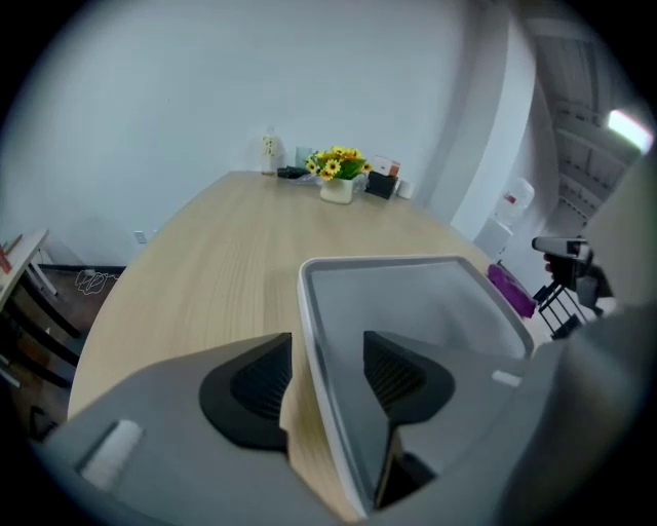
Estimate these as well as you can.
(1) Would the point at (233,316) be farther from the viewpoint than the point at (211,147)?
Solution: No.
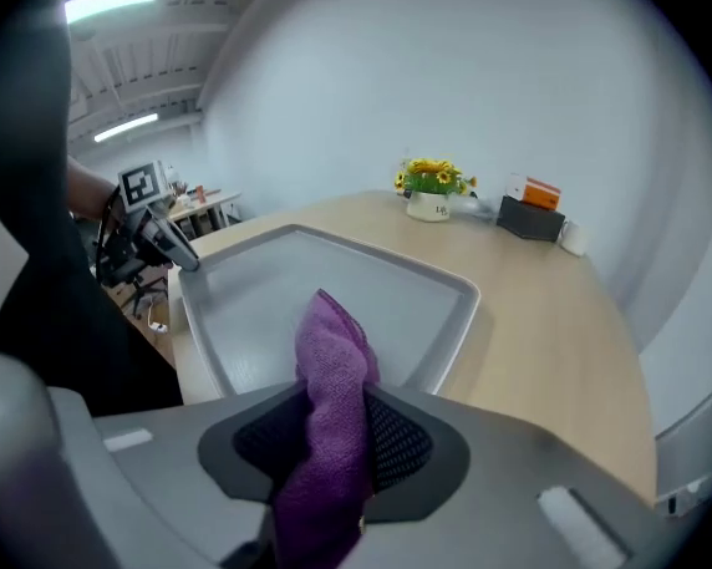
(2) Would the point at (478,306) be farther from the viewpoint than the point at (229,147)?
Solution: No.
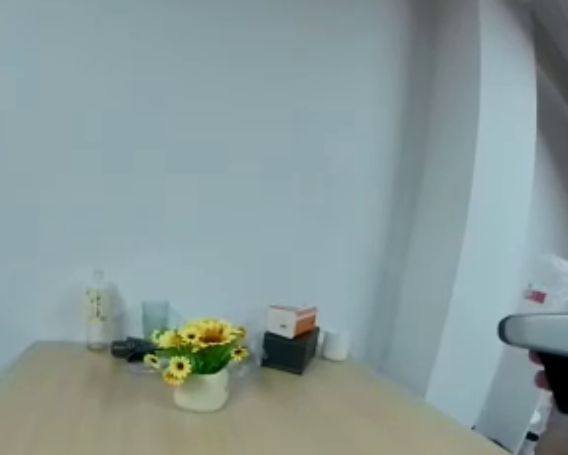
(3) Would the point at (206,379) be farther from the viewpoint than the point at (490,190)?
Solution: No.
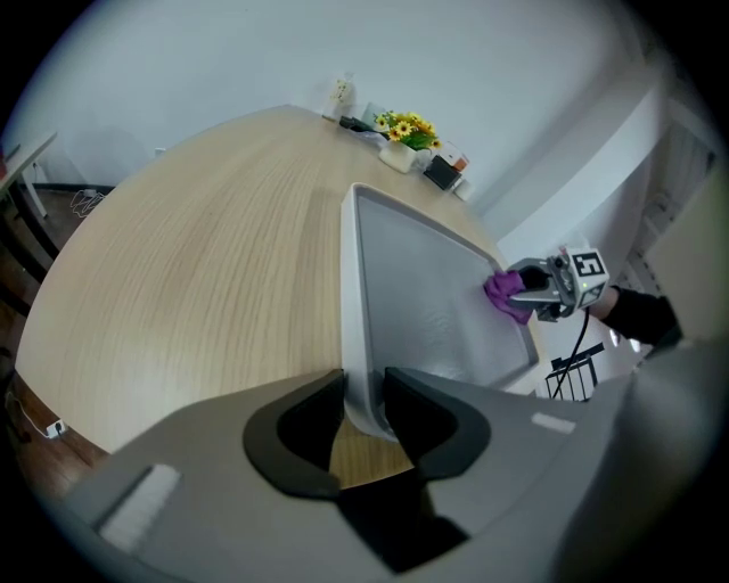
(4) Would the point at (431,136) be farther from the viewpoint than the point at (273,197)?
Solution: Yes.
